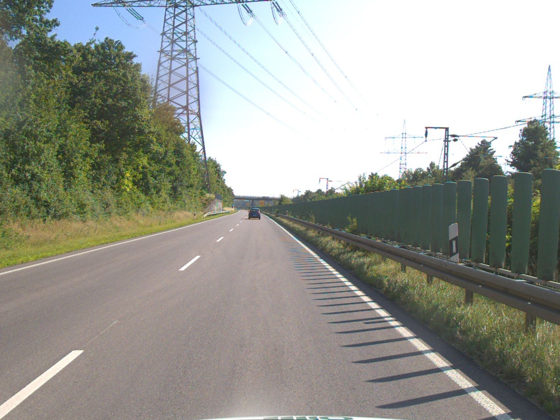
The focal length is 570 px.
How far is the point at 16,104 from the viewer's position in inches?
819

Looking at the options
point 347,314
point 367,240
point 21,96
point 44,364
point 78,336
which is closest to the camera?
point 44,364

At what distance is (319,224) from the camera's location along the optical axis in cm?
3069

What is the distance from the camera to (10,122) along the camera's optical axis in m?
20.7

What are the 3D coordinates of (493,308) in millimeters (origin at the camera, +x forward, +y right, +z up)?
(7981, 3008, -1325)

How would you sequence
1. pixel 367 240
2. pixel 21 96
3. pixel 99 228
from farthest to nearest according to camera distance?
pixel 99 228, pixel 21 96, pixel 367 240

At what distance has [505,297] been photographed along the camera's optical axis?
6693 millimetres

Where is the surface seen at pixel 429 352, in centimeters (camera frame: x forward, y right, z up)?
(621, 163, -149)

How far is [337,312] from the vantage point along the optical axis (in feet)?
28.1

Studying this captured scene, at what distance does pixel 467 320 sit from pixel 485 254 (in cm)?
139

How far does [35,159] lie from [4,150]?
4.38 metres

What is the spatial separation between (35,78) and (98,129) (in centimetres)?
1629

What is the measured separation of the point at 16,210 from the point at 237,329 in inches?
722

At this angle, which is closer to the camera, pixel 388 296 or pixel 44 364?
pixel 44 364

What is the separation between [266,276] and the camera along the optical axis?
1289cm

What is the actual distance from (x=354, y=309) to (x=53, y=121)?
71.3ft

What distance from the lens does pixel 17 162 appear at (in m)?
23.8

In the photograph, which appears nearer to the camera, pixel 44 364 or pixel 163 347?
pixel 44 364

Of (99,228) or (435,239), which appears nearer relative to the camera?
(435,239)

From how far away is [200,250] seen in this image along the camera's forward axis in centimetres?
2079

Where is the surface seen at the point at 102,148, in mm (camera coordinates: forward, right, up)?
(35521, -11202, 3680)

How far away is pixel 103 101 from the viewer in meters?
36.9

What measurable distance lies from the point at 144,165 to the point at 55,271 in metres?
30.0
